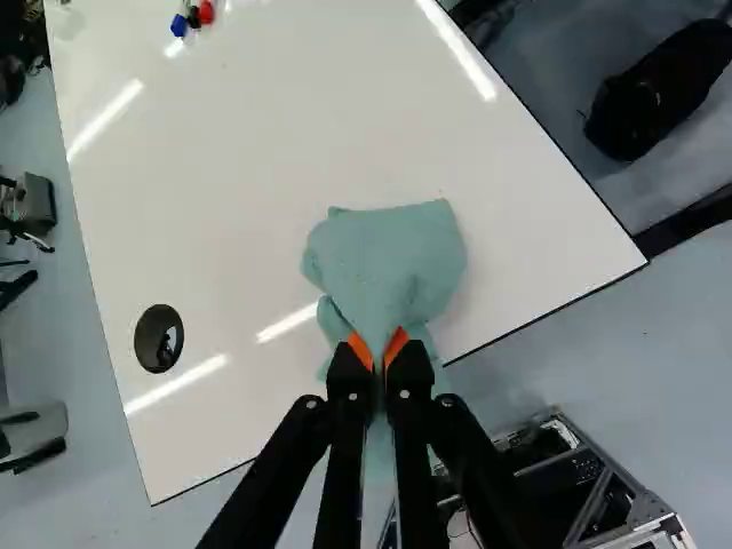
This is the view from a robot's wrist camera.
the surface at <559, 245> distance from lens = 239 millimetres
the surface at <440, 73> distance from lens = 287 millimetres
the surface at <392, 516> distance from lens = 703 millimetres
